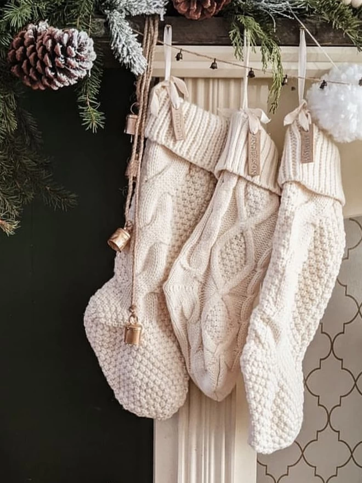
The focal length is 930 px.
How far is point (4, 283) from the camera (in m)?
1.434
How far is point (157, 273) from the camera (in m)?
1.224
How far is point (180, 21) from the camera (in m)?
1.192
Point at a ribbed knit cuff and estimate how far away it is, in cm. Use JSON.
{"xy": [196, 133], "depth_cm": 122.6}
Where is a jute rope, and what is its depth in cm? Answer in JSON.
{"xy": [140, 145], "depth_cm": 122.4}
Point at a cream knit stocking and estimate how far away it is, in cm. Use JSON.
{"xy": [293, 286], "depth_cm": 118.8}
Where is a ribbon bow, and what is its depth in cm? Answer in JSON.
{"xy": [251, 116], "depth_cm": 120.7}
